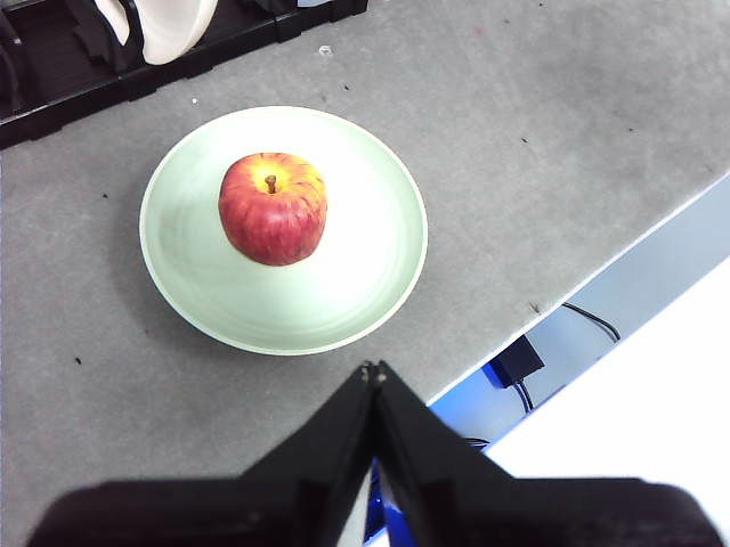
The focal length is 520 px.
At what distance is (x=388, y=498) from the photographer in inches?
4.03

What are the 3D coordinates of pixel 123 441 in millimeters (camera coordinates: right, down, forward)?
(-150, 101, 312)

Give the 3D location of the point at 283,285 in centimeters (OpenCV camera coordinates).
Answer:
(-6.4, 0.8, 36.6)

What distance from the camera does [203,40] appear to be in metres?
0.42

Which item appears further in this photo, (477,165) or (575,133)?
(575,133)

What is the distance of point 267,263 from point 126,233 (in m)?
0.10

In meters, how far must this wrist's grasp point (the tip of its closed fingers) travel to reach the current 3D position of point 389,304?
0.23

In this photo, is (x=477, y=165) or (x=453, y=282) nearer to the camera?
(x=453, y=282)

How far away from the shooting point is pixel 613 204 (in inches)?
17.83

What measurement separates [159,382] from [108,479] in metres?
0.06

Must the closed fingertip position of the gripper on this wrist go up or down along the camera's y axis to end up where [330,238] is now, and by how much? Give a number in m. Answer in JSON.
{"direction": "up", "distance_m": 0.053}

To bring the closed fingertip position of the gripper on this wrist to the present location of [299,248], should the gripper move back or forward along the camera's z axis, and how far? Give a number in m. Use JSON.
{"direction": "forward", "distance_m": 0.210}

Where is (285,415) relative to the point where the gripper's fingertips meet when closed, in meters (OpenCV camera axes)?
(-0.057, 0.064, 0.202)

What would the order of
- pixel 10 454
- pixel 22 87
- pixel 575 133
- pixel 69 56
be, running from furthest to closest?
pixel 575 133
pixel 69 56
pixel 22 87
pixel 10 454

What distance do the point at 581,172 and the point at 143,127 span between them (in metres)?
0.37

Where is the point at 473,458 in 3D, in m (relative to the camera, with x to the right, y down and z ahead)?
(0.016, 0.030, 0.083)

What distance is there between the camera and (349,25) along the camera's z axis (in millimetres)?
488

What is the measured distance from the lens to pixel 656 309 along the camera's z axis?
42.6 centimetres

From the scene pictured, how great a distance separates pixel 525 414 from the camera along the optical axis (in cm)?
38.3

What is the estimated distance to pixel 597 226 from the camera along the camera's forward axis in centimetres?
44.0

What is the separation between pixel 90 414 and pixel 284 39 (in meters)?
0.34

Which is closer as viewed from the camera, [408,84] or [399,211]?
[399,211]

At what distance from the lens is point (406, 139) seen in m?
0.45

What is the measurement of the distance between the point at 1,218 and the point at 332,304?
0.23 meters

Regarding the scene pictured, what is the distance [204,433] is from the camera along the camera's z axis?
1.056ft

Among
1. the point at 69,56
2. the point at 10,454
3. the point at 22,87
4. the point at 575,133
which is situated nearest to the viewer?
the point at 10,454

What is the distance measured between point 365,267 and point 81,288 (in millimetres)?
192
